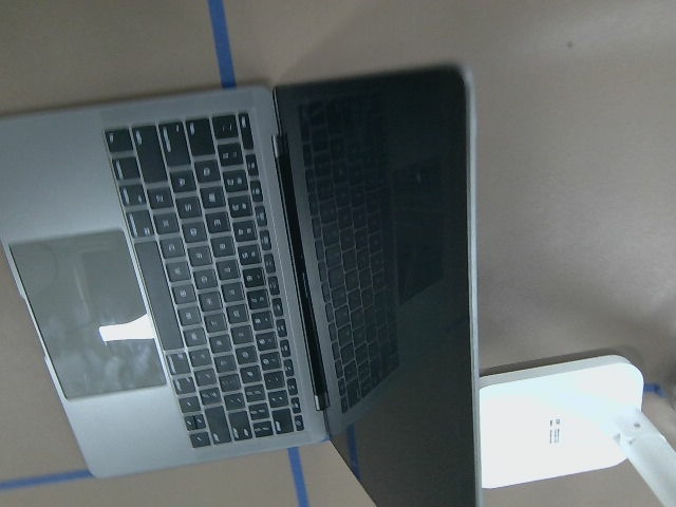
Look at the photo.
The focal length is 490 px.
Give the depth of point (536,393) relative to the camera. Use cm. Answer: 43.4cm.
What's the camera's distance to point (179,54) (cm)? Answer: 31.3cm.
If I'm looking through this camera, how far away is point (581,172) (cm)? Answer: 37.3cm.
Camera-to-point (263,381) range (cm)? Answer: 37.6cm.
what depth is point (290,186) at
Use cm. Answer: 32.7cm.
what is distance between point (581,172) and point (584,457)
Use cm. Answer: 27.0cm.
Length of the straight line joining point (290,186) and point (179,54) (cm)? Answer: 10.9cm.
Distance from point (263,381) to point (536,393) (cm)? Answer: 24.1cm.
